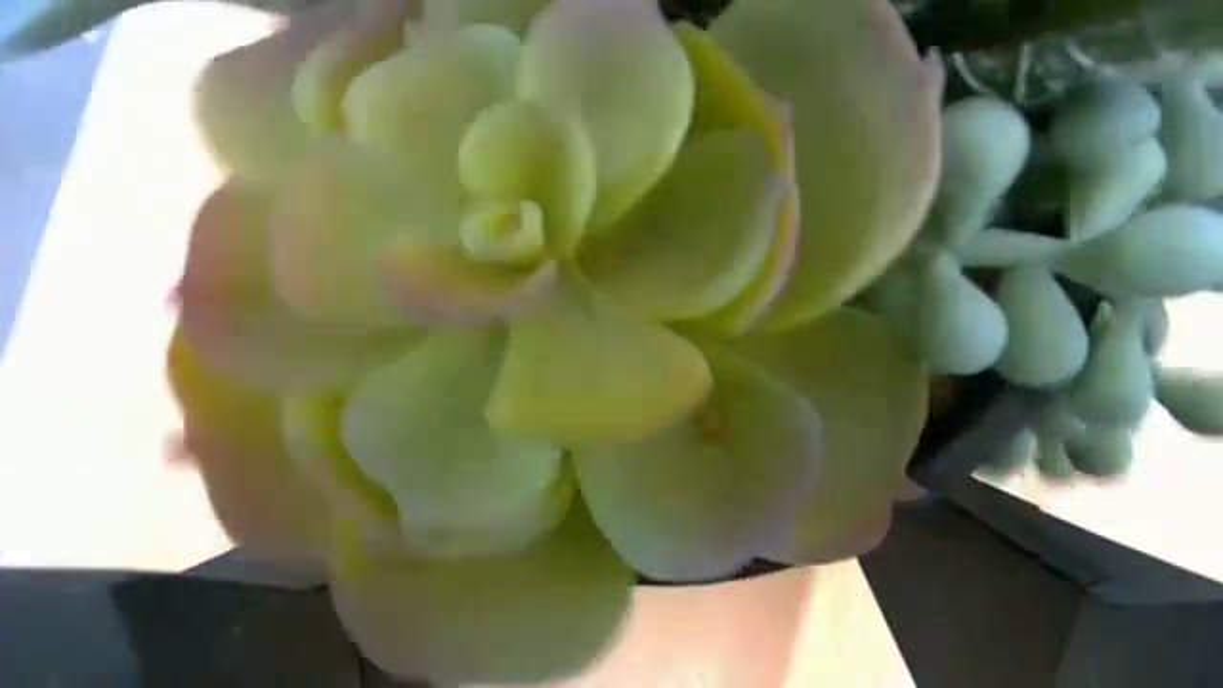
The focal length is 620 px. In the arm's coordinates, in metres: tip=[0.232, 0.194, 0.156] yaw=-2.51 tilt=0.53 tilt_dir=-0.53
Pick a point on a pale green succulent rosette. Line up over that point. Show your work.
Pale green succulent rosette: at (555, 327)
Where the gripper would land: (674, 458)
Offset right in the picture ~ -0.005 m
Offset up in the picture ~ 0.016 m
Picture right, in the arm's axes = (cos(yaw), sin(yaw)) = (cos(-2.51), sin(-2.51)) = (-0.807, -0.590)
Picture up, in the arm's axes = (-sin(yaw), cos(yaw)) = (0.590, -0.807)
Move = offset right * picture right + offset up * picture up = -0.005 * (-0.807, -0.590) + 0.016 * (0.590, -0.807) = (0.013, -0.010) m
Target = tip + move = (0.232, 0.194) + (0.013, -0.010) = (0.245, 0.184) m
Length of the move = sqrt(0.013**2 + (-0.010)**2) = 0.016 m
Lined up to begin with (within 0.02 m)? 0.016 < 0.02, so yes
